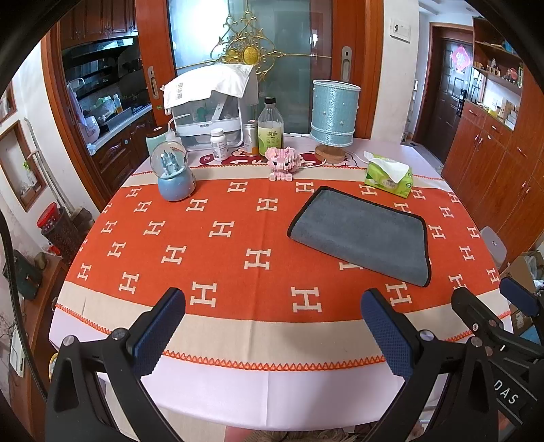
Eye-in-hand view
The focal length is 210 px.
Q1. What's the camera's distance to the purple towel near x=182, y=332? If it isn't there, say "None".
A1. None

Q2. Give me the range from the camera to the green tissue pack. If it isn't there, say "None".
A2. 0.461 m

